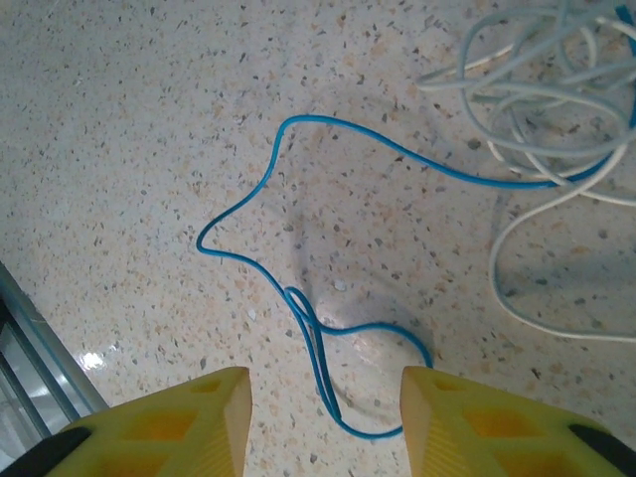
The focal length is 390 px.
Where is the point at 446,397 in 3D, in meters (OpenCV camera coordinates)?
(0.024, 0.030, 0.074)

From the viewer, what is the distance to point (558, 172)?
10.4 centimetres

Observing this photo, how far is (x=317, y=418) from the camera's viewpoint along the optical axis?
5.39 inches

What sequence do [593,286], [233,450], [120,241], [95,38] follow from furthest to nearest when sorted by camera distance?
[95,38]
[120,241]
[593,286]
[233,450]

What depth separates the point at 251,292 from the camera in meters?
0.155

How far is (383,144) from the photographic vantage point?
0.424 feet

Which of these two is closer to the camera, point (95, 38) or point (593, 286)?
point (593, 286)

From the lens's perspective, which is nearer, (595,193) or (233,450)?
(233,450)

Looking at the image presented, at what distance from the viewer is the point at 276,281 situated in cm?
14.9

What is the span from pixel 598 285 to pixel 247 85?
141mm

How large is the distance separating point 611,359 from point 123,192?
0.210m

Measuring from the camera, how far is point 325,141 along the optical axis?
0.141 m

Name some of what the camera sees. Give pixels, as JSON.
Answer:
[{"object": "blue cable", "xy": [328, 388]}]

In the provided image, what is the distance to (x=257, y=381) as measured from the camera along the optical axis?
15.1 cm

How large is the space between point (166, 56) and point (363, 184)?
0.127 metres

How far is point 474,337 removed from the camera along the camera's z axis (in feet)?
0.369

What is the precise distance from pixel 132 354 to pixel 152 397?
133 mm

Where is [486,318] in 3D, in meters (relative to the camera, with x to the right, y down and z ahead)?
(0.048, 0.022, 0.111)
